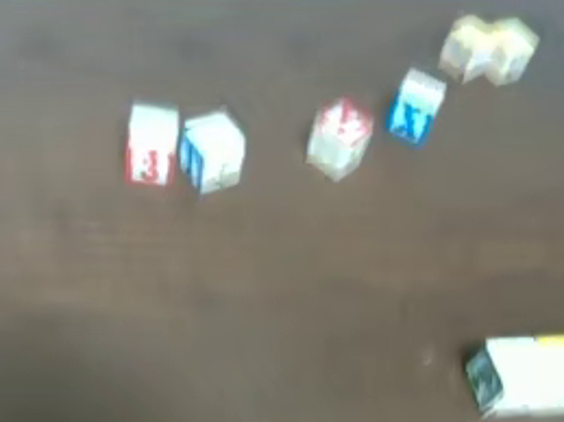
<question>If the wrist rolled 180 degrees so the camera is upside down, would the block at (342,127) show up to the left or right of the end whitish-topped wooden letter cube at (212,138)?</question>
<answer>left</answer>
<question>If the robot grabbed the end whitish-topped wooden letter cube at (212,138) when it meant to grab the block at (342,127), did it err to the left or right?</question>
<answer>left</answer>
